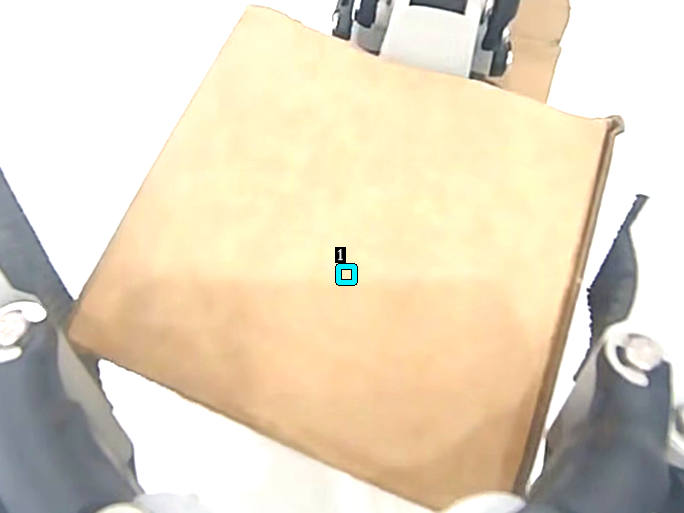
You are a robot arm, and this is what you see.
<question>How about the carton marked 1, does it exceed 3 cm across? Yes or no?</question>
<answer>Yes</answer>
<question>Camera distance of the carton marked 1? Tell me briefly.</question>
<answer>I'd estimate 9.9 cm.</answer>
